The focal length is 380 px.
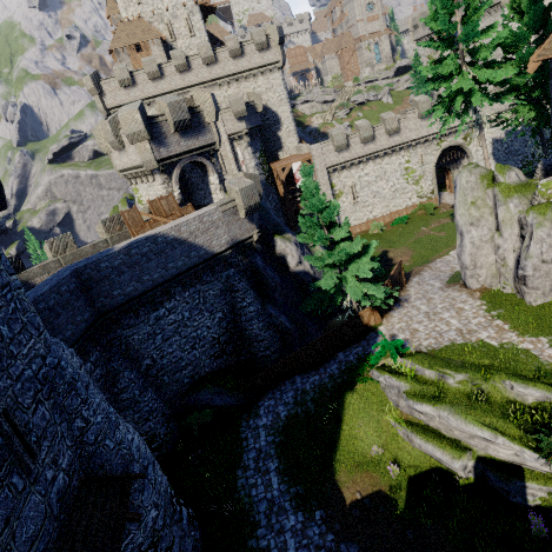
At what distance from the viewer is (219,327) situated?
2343 cm

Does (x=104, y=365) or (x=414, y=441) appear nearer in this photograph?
(x=414, y=441)

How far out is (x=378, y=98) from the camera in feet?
232

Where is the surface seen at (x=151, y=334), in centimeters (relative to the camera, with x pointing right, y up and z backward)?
(-674, -309, -2052)

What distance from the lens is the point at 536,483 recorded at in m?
12.8

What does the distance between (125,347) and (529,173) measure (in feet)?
95.7

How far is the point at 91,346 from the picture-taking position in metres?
17.8

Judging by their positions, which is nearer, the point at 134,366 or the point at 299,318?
the point at 134,366

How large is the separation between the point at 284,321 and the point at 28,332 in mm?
15646

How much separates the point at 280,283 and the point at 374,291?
645 centimetres

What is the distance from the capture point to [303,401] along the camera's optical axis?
66.5 feet

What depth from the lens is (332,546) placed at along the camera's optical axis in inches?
547

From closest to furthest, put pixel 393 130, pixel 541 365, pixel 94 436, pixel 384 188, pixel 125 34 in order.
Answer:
pixel 94 436, pixel 541 365, pixel 393 130, pixel 384 188, pixel 125 34

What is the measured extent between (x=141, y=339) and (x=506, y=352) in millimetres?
17376

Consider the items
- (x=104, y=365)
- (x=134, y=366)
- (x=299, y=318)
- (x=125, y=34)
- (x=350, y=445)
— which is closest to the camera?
(x=350, y=445)

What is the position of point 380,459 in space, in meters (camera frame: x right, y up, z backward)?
(4.33, -7.52, -16.23)

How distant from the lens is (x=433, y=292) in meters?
24.1

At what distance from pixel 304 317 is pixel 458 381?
11.6 m

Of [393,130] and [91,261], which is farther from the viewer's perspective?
[393,130]

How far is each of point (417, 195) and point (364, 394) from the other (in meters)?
31.8

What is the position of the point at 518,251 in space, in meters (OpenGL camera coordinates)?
(12.48, 1.35, -19.48)

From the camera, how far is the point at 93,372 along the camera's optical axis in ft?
57.9

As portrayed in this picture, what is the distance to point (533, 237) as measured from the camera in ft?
58.9
